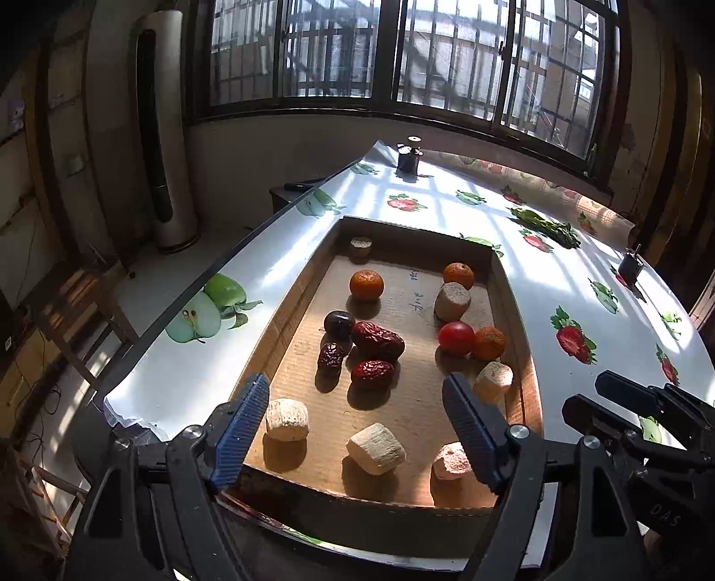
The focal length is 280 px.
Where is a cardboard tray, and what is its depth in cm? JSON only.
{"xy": [289, 481], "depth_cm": 11.4}
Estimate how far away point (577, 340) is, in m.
0.26
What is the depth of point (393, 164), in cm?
68.4
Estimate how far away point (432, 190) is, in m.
0.57
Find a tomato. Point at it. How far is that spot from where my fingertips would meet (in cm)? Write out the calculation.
Where the fingertips would meet: pixel (355, 372), depth ≈ 13.1 cm
Tomato: pixel (455, 338), depth ≈ 21.8 cm
Ahead = object depth - fingertip depth = 21.8 - 13.1 = 8.7 cm
Right of the fingertips ≈ 8.3 cm
Down from the fingertips ≈ -0.4 cm
Distance = √(ahead² + right² + down²) = √(8.7² + 8.3² + (-0.4)²) = 12.0 cm
